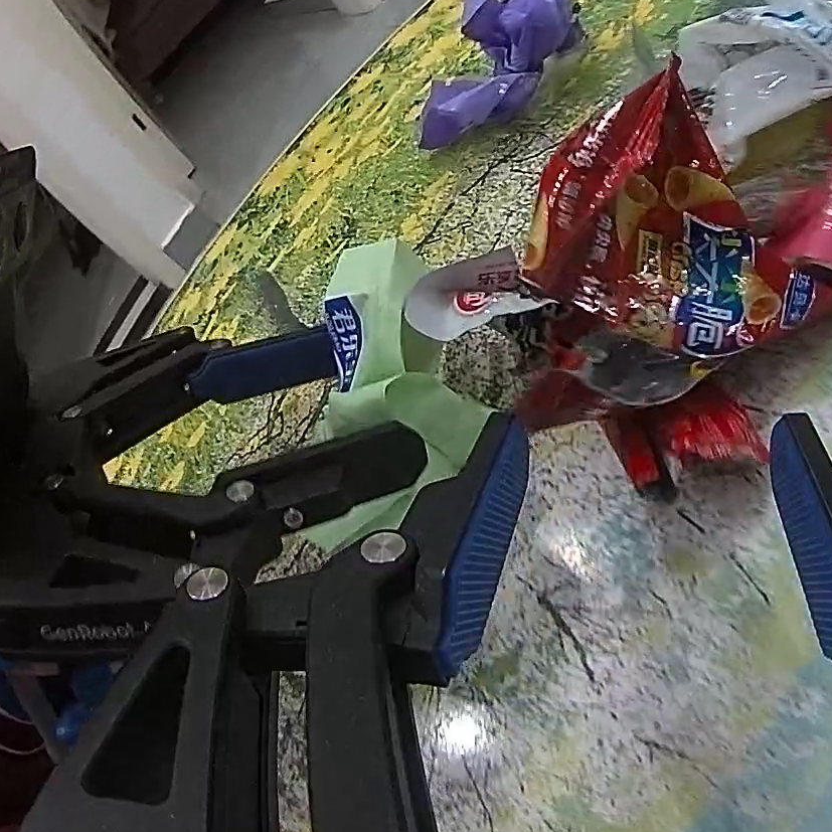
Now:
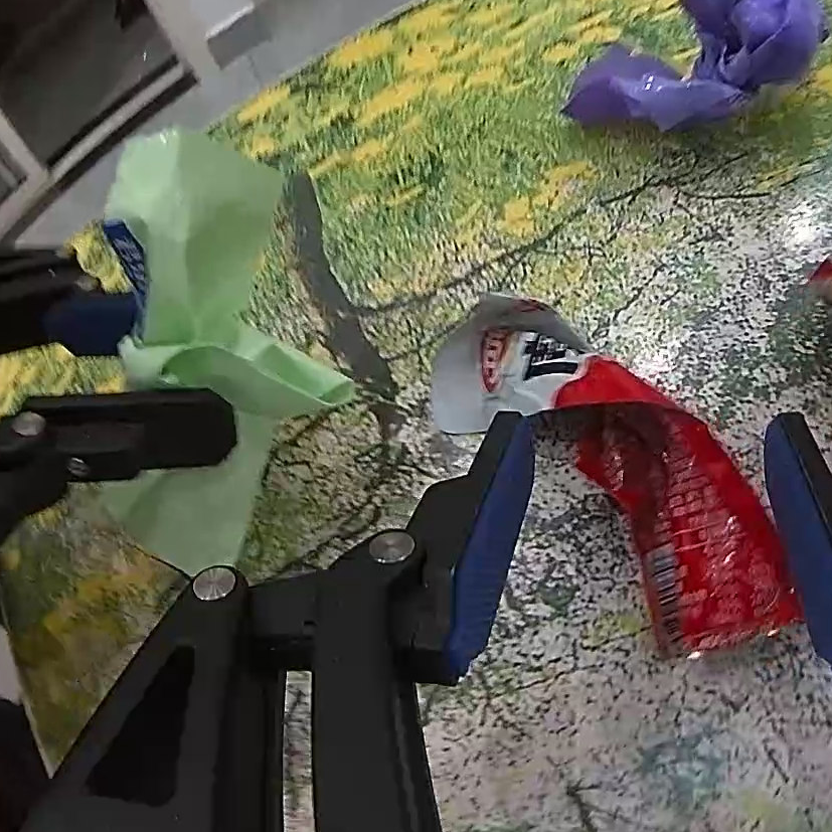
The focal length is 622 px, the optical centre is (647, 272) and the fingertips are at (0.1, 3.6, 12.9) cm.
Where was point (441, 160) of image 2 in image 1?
[353, 218]
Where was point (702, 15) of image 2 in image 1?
[482, 36]
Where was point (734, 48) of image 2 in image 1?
[509, 47]
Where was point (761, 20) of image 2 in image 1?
[515, 18]
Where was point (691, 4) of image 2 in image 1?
[470, 31]
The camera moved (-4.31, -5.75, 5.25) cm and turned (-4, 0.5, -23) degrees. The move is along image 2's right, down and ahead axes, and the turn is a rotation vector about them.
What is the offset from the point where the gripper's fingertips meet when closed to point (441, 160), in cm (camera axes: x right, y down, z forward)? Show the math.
In image 1: (353, 218)
Lens distortion: too large to triangulate
Depth ≈ 21.8 cm
Right of the camera ≈ -7.6 cm
Down from the camera ≈ -4.1 cm
From the fingertips = (right, down, depth) - fingertips = (-7.6, -4.1, 21.8) - (0.1, 3.6, 12.9) = (-7.7, -7.7, 8.9) cm
If I closed now, would that point be between the fingertips? no
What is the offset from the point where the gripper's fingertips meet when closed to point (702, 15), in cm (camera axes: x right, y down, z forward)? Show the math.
In image 1: (482, 36)
Lens distortion: too large to triangulate
Depth ≈ 19.0 cm
Right of the camera ≈ 1.8 cm
Down from the camera ≈ -8.4 cm
From the fingertips = (right, down, depth) - fingertips = (1.8, -8.4, 19.0) - (0.1, 3.6, 12.9) = (1.7, -12.0, 6.1) cm
If I closed now, would that point be between the fingertips? no
